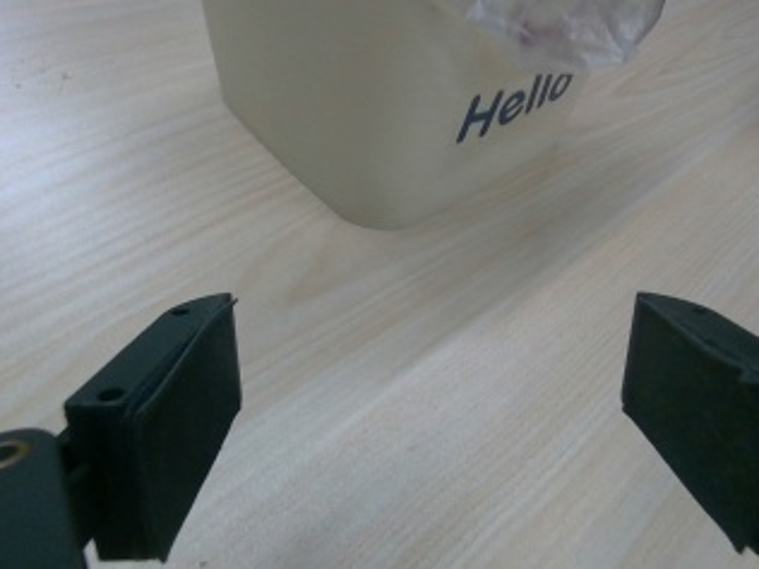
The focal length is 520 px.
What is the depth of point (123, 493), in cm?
6.6
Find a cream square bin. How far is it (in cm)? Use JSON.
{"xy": [385, 99], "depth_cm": 17.3}
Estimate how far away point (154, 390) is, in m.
0.070
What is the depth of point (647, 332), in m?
0.089
